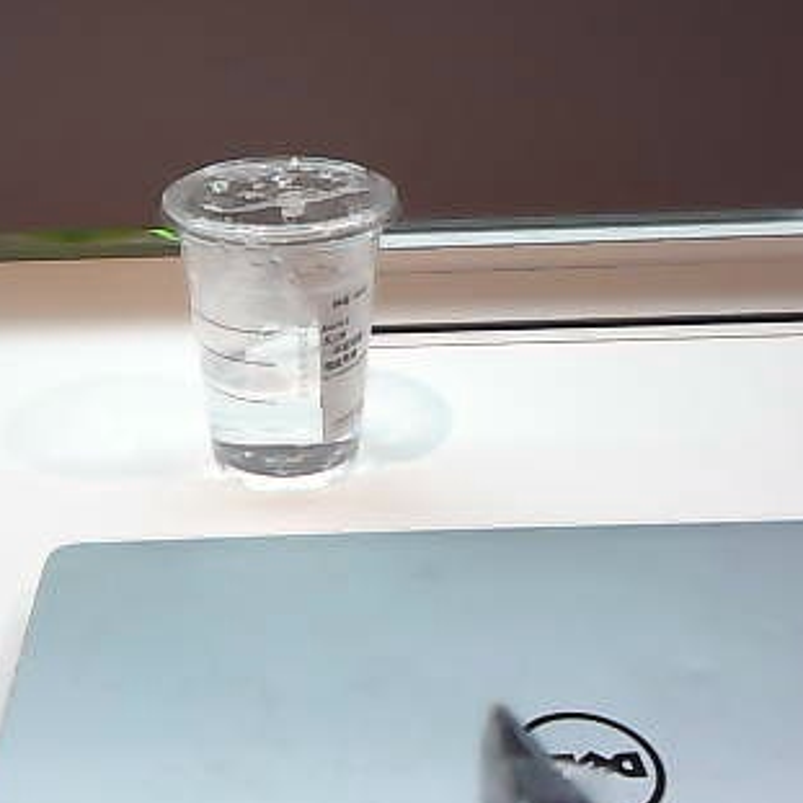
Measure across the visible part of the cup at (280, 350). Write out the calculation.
Actual size ~ 13.7 cm
Opposite edges: (280, 158), (280, 478)
Size in pixels = 478 - 158 = 320 px
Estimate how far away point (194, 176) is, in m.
0.497
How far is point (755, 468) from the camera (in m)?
0.497
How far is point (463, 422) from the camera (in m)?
0.546
